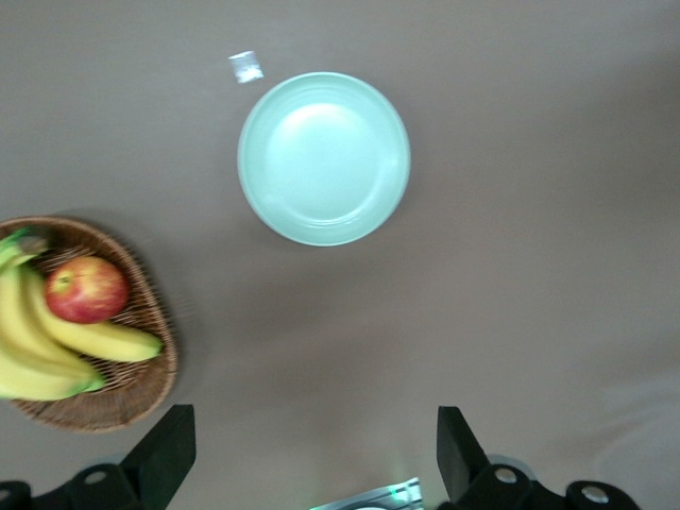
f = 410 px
[request] After flipping this image so left swaps with right, is the red-yellow apple on the left or right?
[reply] Right.
[request] If this photo were mirrored horizontally, on which side of the red-yellow apple would the gripper appear, right or left?
[reply] Left.
